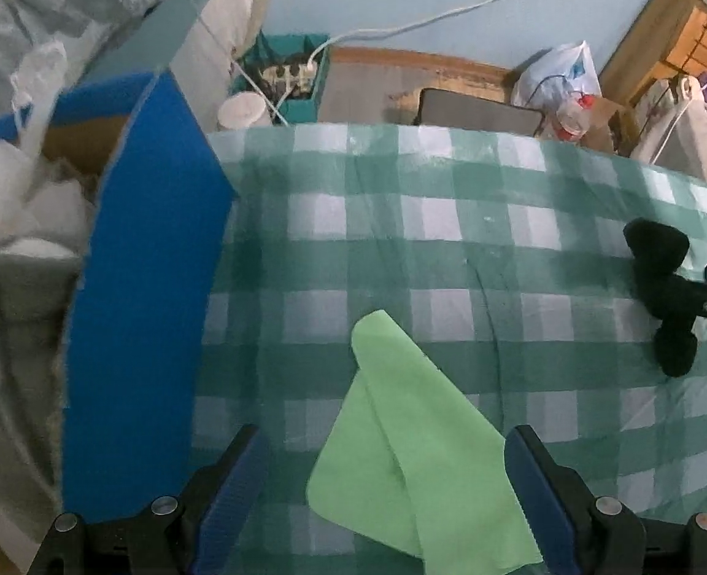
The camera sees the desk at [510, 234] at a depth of 21.5 cm.
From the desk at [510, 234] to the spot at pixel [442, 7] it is 107.4 cm.
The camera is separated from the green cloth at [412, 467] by 17.7 cm.
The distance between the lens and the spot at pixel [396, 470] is 17.8 cm.
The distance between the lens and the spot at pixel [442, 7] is 88.6 cm.
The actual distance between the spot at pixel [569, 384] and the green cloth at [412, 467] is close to 10.4 cm.
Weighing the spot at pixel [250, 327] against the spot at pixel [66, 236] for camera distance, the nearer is the spot at pixel [66, 236].
